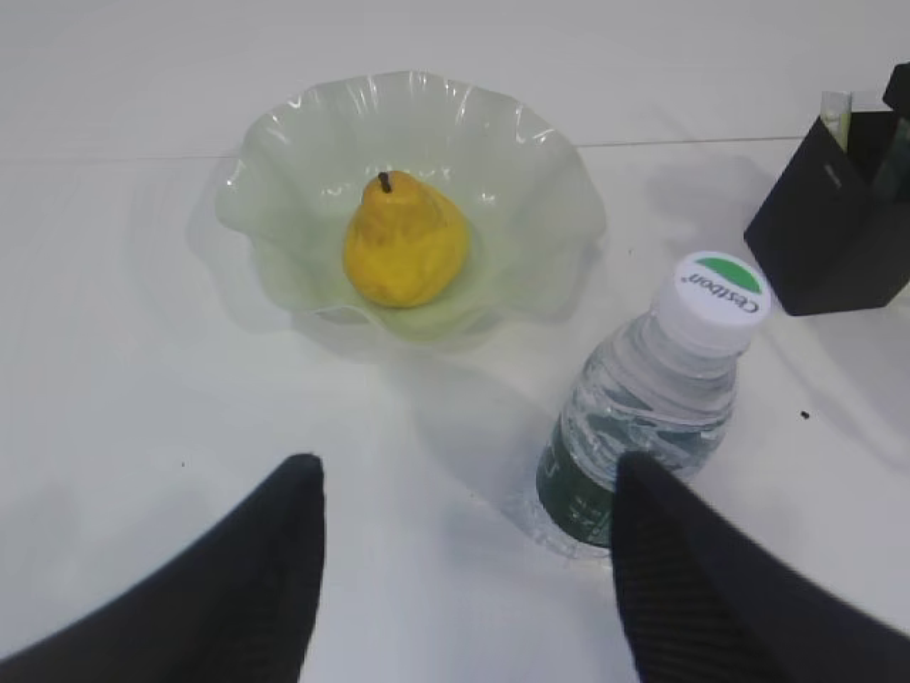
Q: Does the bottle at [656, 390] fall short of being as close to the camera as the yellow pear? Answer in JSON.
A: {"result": "no"}
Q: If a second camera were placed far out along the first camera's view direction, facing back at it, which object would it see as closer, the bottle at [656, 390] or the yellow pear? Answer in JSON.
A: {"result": "the yellow pear"}
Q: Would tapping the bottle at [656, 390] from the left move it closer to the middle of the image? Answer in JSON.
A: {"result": "no"}
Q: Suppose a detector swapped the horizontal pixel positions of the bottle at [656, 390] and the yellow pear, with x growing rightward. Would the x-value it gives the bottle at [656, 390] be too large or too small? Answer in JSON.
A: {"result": "too small"}
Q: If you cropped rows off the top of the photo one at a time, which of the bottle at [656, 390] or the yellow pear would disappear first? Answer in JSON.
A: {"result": "the yellow pear"}
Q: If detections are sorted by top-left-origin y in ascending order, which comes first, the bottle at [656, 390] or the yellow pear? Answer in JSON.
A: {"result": "the yellow pear"}
